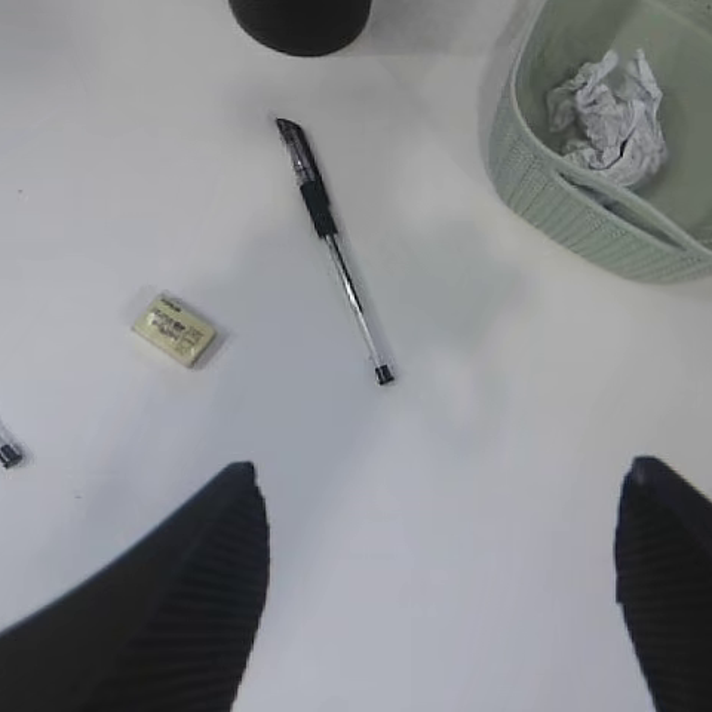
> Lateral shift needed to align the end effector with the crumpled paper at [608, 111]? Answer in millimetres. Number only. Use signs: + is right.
+95
